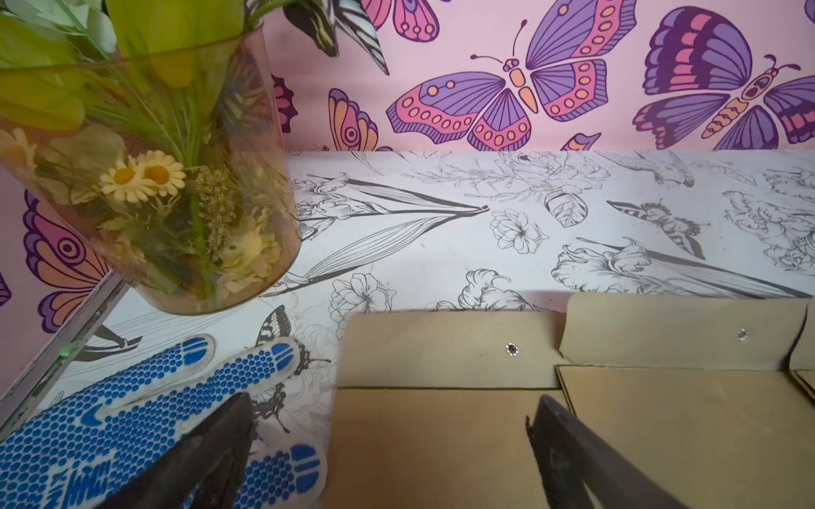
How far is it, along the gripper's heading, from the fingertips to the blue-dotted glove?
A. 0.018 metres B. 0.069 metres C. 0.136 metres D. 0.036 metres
D

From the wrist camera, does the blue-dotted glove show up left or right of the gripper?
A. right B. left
B

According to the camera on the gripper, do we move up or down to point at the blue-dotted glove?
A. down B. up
A

